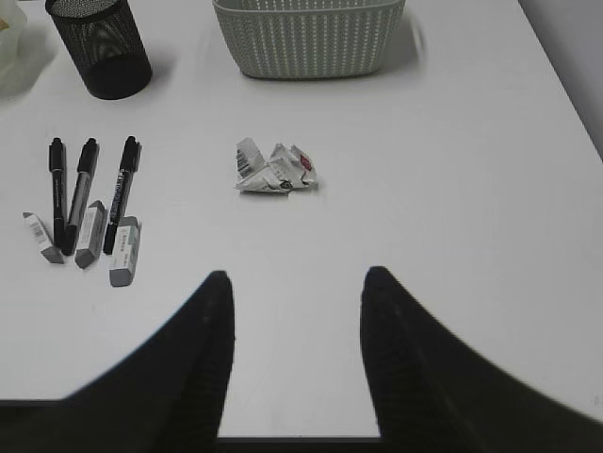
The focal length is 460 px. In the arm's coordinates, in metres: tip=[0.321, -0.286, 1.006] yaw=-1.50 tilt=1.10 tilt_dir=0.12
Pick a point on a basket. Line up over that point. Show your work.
Basket: pixel (311, 39)
Going straight down, the gripper lands: below the image
Error right in the image ≈ 0.005 m
Error up in the image ≈ 0.364 m
Image right, in the arm's axes = (cos(yaw), sin(yaw)) = (cos(-1.50), sin(-1.50)) = (0.071, -0.997)
Image up, in the arm's axes = (-sin(yaw), cos(yaw)) = (0.997, 0.071)
Move = error right × image right + error up × image up = 0.005 × (0.071, -0.997) + 0.364 × (0.997, 0.071) = (0.363, 0.021) m
Goal = tip + move = (0.321, -0.286) + (0.363, 0.021) = (0.684, -0.265) m
Distance to move = √(0.363² + 0.021²) = 0.364 m
Already lined up (within 0.02 m)? 0.364 ≥ 0.02, so no
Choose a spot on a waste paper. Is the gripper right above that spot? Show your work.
Waste paper: pixel (275, 169)
Going straight down, the gripper lands: below the image
Error right in the image ≈ -0.035 m
Error up in the image ≈ 0.230 m
Image right, in the arm's axes = (cos(yaw), sin(yaw)) = (cos(-1.50), sin(-1.50)) = (0.071, -0.997)
Image up, in the arm's axes = (-sin(yaw), cos(yaw)) = (0.997, 0.071)
Move = error right × image right + error up × image up = -0.035 × (0.071, -0.997) + 0.230 × (0.997, 0.071) = (0.227, 0.051) m
Goal = tip + move = (0.321, -0.286) + (0.227, 0.051) = (0.548, -0.235) m
Distance to move = √(0.227² + 0.051²) = 0.233 m
Lined up (within 0.02 m)? 0.233 ≥ 0.02, so no
